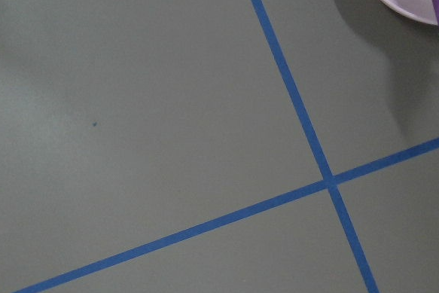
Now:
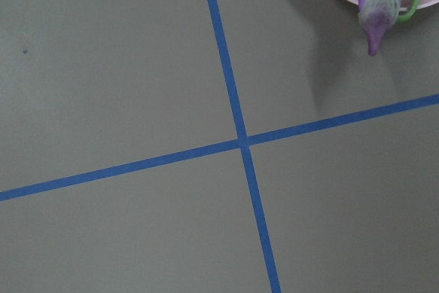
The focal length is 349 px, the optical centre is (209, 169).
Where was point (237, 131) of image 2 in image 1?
[321, 172]
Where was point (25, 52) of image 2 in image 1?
[94, 124]
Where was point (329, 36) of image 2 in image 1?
[403, 59]
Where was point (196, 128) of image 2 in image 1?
[277, 175]
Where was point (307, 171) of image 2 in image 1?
[405, 203]
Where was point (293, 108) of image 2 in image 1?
[377, 139]
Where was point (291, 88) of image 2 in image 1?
[372, 119]
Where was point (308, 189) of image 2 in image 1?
[409, 222]
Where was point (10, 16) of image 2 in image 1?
[76, 92]
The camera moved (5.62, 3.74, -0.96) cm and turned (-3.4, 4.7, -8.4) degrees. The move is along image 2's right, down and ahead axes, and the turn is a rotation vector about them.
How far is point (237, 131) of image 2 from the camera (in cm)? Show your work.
Same point in image 1: (321, 172)
Lens distortion: small
Without the rotation = (321, 172) rotated by (3.4, -4.7, 8.4) degrees = (290, 165)
Parallax in x = 290 − 237 = 53 px
Pixels from centre = 290 − 209 = 81 px
Depth = (focal length × move right − pixels from centre × move ahead) ÷ parallax = (349 × 5.62 − 81 × (-0.96)) ÷ 53 = (1961.38 − (-77.76)) ÷ 53 = 2039.14 ÷ 53 = 38.5 cm
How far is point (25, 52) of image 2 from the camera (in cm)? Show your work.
Same point in image 1: (94, 124)
Lens distortion: small
Without the rotation = (94, 124) rotated by (3.4, -4.7, 8.4) degrees = (70, 82)
Parallax in x = 70 − 25 = 45 px
Pixels from centre = 70 − 209 = -139 px
Depth = (focal length × move right − pixels from centre × move ahead) ÷ parallax = (349 × 5.62 − (-139) × (-0.96)) ÷ 45 = (1961.38 − 133.44) ÷ 45 = 1827.94 ÷ 45 = 40.6 cm
